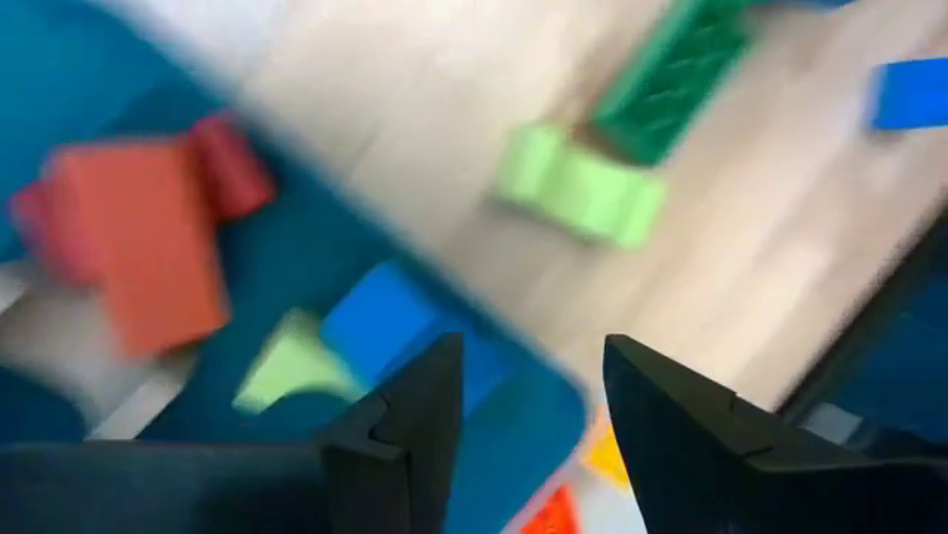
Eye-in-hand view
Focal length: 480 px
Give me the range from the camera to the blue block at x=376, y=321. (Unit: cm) 14.3 centimeters.
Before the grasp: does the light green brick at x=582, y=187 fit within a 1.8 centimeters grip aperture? No.
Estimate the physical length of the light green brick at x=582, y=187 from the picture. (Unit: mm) 65 millimeters.
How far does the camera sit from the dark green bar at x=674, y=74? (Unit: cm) 18.7 centimeters.
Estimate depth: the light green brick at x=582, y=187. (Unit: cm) 19.6 centimeters.
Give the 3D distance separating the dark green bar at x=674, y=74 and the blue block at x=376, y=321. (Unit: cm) 14.8 centimeters.
